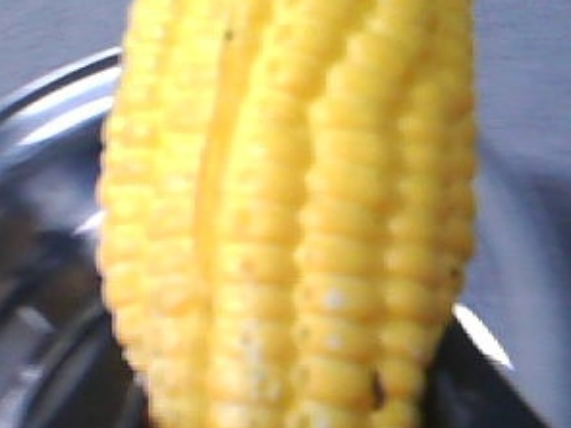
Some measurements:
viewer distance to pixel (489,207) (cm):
23.7
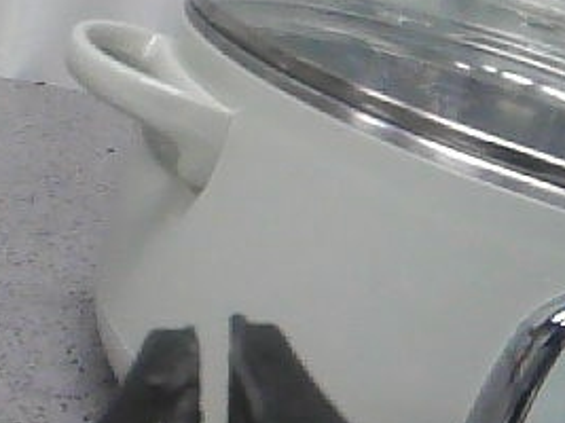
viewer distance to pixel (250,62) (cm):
29.1
